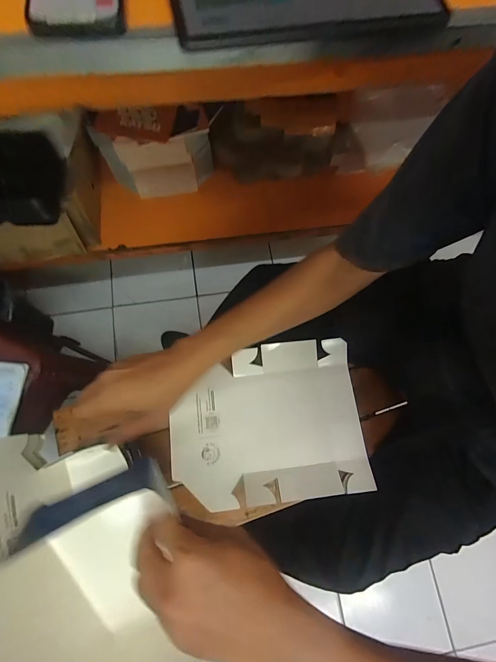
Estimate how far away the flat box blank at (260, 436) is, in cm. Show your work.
Edge pixels: (169, 445), (358, 414)
True span ≈ 35.7 cm
Span in pixels = √((358 − 169)² + (445 − 414)²) = 192 px
Focal length ≈ 300 px
Distance from the camera = focal length × true span / span in pixels = 300 × 35.7 / 192 = 55.8 cm
